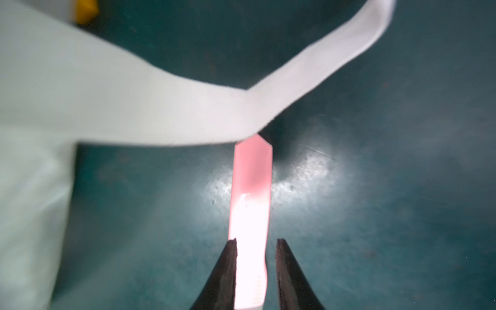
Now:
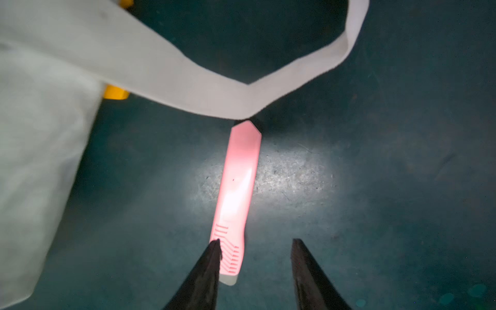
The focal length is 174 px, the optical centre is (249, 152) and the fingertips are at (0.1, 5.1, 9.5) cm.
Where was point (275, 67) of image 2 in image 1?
[280, 61]
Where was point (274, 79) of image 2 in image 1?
[281, 78]
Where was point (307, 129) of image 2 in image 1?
[328, 133]
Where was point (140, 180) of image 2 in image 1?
[140, 213]
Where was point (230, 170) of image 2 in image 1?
[238, 192]
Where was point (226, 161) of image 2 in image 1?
[233, 182]
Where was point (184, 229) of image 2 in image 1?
[195, 260]
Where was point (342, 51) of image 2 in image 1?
[373, 25]
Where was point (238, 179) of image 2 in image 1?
[249, 202]
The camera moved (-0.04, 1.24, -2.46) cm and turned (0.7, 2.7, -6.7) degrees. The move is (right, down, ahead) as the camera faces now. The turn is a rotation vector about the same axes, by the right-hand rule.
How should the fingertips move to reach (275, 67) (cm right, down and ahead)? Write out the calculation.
Match in image 1: (280, 61)
Lens distortion: small
With the camera's turn undone = (280, 61) rotated by (-0.7, -2.7, 6.7) degrees = (282, 68)
Parallax in x = 282 - 275 = 7 px, too small to triangulate
Depth by eye: about 12.4 cm
Right of the camera: about 1.8 cm
Down from the camera: about -5.7 cm
Offset = (right, down, depth) - fingertips = (1.8, -5.7, 12.4) - (0.1, 5.1, 9.5) = (1.7, -10.8, 2.9) cm
Between the fingers? no
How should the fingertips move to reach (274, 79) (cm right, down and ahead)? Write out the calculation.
Match in image 1: (281, 78)
Lens distortion: small
With the camera's turn undone = (281, 78) rotated by (-0.7, -2.7, 6.7) degrees = (281, 85)
Parallax in x = 281 - 274 = 7 px, too small to triangulate
Depth by eye: about 12.2 cm
Right of the camera: about 1.7 cm
Down from the camera: about -4.8 cm
Offset = (right, down, depth) - fingertips = (1.7, -4.8, 12.2) - (0.1, 5.1, 9.5) = (1.6, -9.9, 2.7) cm
Between the fingers? no
